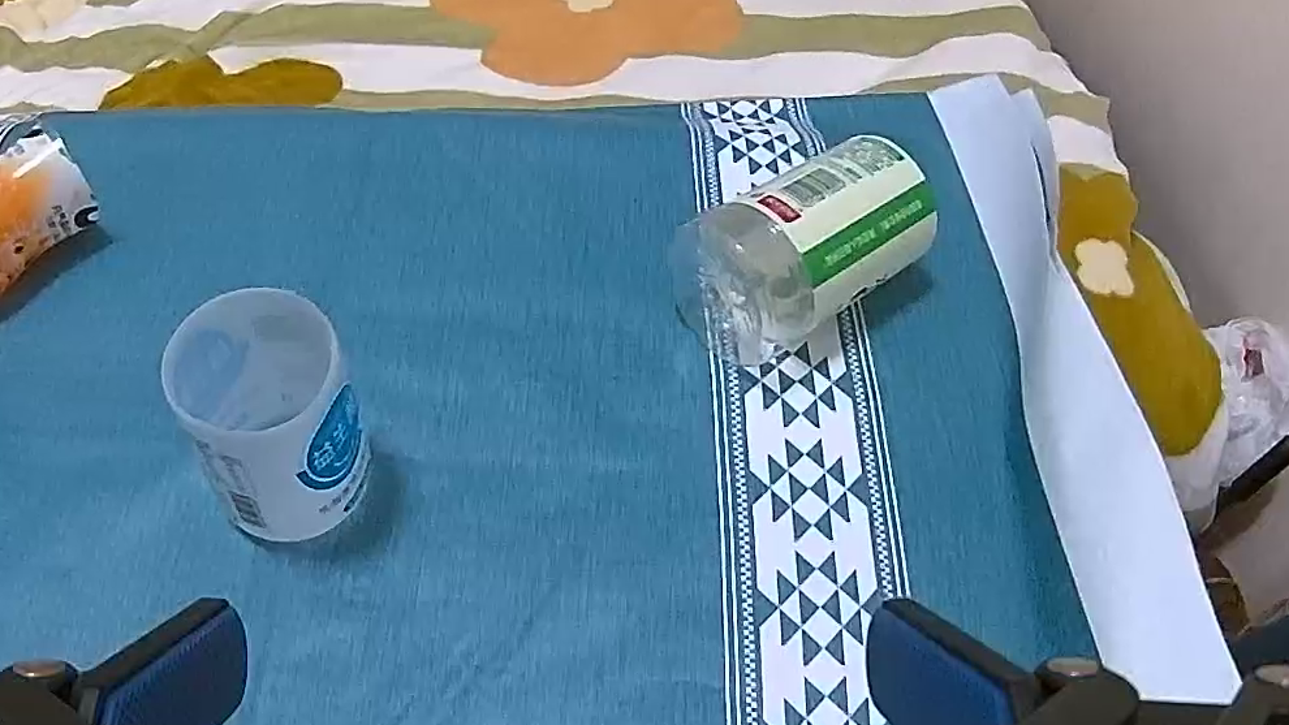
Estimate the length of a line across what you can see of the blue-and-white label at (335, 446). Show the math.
Real span ≈ 3.1 cm
Edge pixels: (314, 490), (356, 405)
Span in pixels = √((356 - 314)² + (490 - 405)²) = 95 px
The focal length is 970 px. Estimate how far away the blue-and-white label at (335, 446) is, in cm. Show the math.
Distance from the camera = focal length · real span / span in pixels = 970 · 3.1 / 95 = 31.7 cm
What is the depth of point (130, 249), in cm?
42.7
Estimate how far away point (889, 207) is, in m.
0.368
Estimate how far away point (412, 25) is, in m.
0.839
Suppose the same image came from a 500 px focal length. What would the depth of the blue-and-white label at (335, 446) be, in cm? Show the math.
Distance from the camera = focal length · real span / span in pixels = 500 · 3.1 / 95 = 16.3 cm
